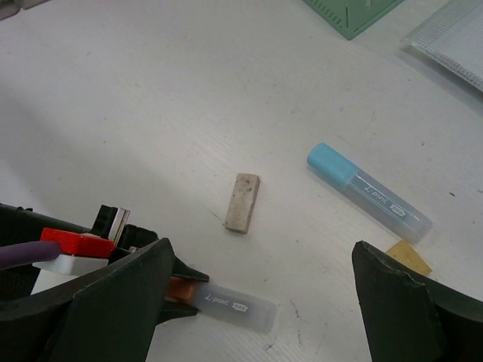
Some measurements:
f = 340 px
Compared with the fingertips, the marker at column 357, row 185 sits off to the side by 7 centimetres right.
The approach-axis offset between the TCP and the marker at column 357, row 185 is 12 centimetres.
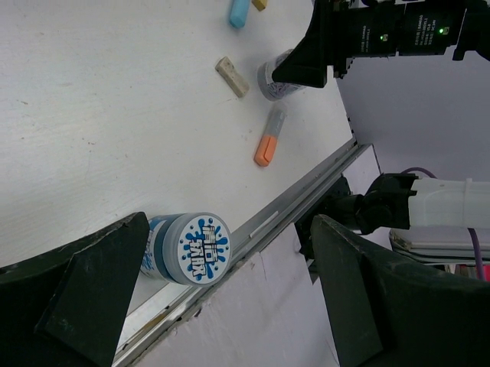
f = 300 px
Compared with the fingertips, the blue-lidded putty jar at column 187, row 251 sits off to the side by 4 centimetres left.
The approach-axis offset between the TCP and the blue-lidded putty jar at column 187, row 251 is 3 centimetres.
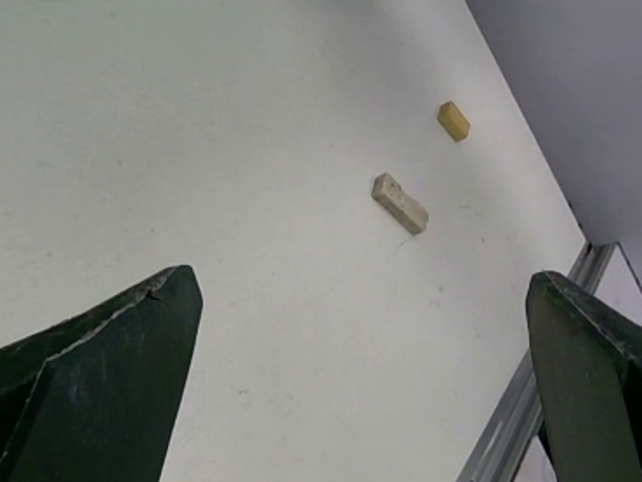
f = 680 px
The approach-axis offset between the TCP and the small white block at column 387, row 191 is 25 centimetres.
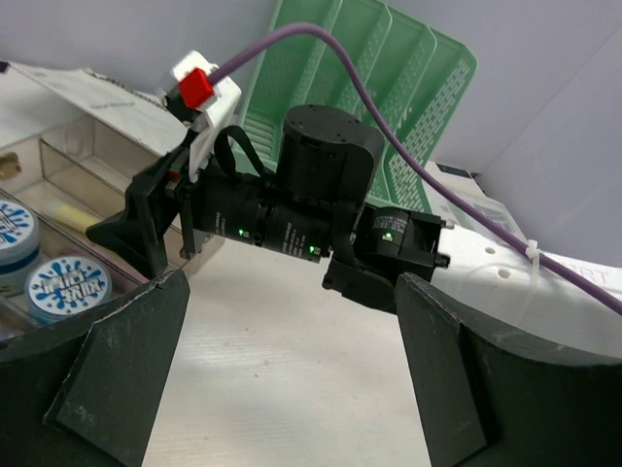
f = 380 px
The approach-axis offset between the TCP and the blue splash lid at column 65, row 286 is 9 centimetres.
